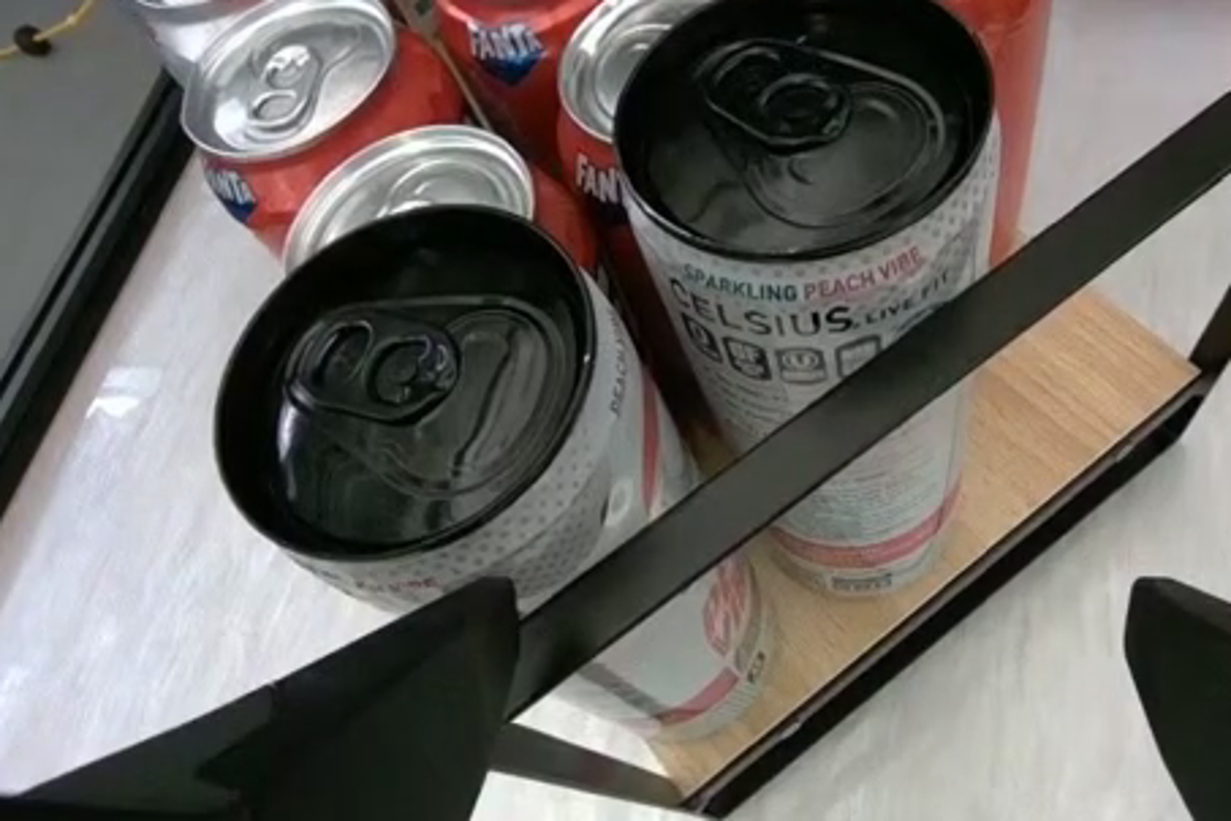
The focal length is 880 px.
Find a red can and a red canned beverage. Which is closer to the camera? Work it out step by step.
Red can: at (444, 164), depth ~ 18.0 cm
Red canned beverage: at (319, 80), depth ~ 20.1 cm
Depths: 18.0 < 20.1
Answer: red can
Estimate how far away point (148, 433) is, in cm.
38.0
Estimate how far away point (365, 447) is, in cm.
11.7
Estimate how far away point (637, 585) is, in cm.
12.1
